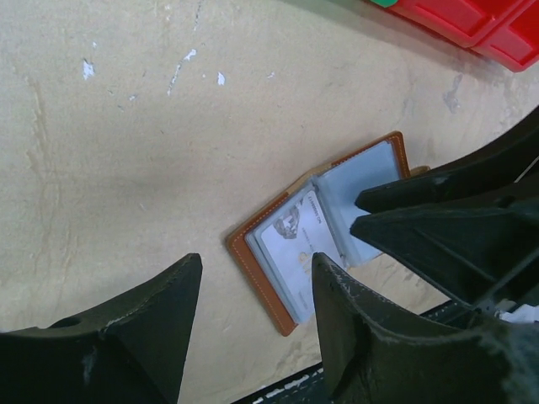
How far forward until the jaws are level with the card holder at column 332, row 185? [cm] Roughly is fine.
9 cm.
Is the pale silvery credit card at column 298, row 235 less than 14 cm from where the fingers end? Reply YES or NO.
YES.
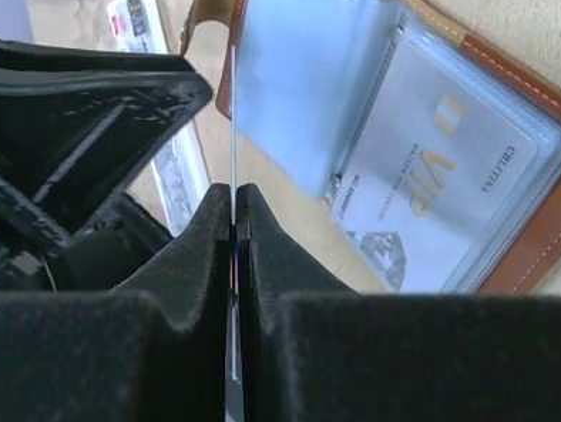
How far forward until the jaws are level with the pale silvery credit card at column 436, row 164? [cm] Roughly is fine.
2 cm.
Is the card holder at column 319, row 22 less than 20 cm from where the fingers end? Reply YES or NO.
YES.
